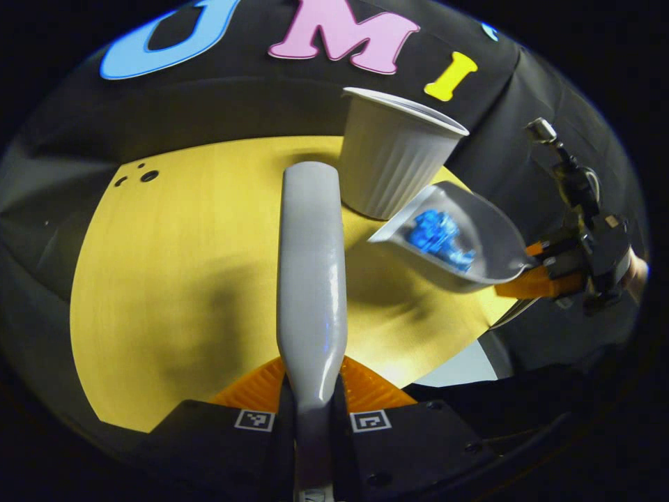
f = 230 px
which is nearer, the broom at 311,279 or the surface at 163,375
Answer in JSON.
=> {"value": "broom at 311,279"}
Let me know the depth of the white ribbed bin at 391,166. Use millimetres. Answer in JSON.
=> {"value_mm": 307}
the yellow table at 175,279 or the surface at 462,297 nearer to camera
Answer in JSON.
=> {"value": "yellow table at 175,279"}
